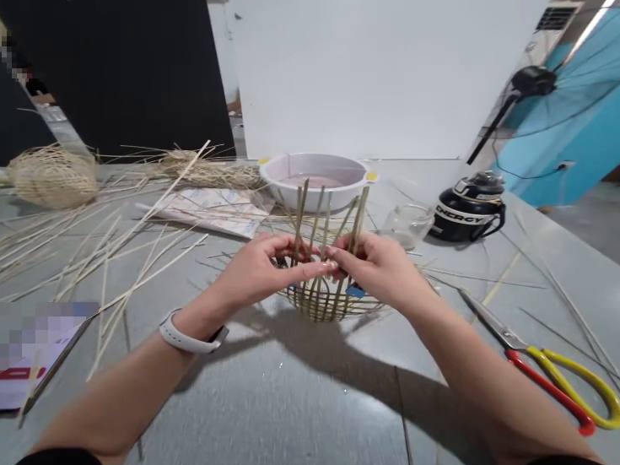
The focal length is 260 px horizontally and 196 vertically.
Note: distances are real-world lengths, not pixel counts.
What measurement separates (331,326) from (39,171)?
2.341 feet

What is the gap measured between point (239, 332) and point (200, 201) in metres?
0.468

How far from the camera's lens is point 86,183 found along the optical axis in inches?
23.84

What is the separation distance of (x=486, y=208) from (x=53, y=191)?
0.928m

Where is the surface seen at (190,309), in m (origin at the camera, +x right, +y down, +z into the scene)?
(-0.111, 0.094, 0.239)

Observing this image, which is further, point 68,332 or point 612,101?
point 612,101

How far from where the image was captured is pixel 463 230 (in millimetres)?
571

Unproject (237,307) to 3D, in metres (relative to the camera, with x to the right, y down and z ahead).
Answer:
(-0.068, 0.092, 0.243)

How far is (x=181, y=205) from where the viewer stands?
67.5 cm

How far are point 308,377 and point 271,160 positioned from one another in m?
0.639

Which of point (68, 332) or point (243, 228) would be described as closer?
point (68, 332)

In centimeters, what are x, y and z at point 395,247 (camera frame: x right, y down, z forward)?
(8.2, 1.9, 26.1)

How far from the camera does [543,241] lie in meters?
0.629

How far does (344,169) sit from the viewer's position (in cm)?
77.0

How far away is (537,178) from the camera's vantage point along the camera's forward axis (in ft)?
7.446

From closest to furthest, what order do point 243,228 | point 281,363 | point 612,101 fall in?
point 281,363, point 243,228, point 612,101

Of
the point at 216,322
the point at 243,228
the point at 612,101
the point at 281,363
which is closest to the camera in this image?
the point at 216,322

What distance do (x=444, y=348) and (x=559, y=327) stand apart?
1.103ft

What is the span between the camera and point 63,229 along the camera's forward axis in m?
0.577

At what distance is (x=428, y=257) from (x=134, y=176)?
2.781ft

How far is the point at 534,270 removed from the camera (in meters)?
0.541

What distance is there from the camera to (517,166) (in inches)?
81.18
